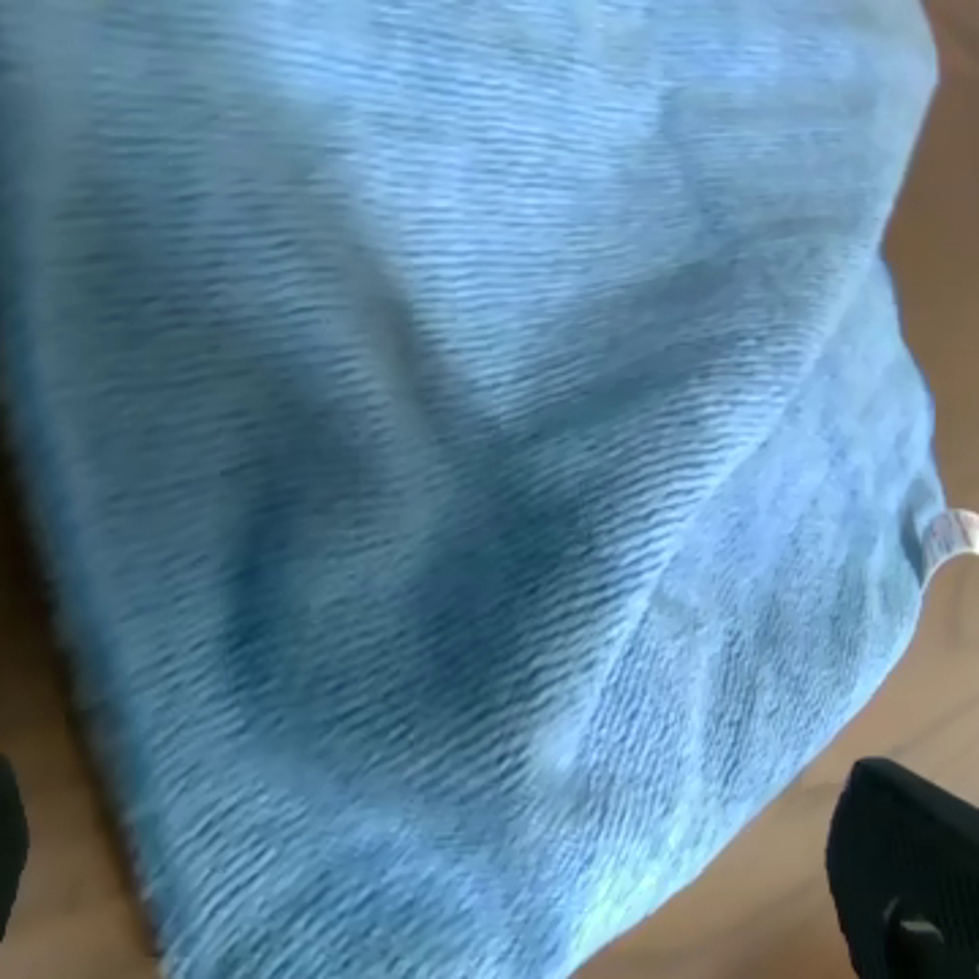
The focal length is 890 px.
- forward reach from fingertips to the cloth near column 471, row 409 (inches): 3
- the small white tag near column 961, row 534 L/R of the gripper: right
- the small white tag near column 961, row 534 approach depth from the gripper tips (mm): 209
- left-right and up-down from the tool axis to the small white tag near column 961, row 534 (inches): right 8, then down 3
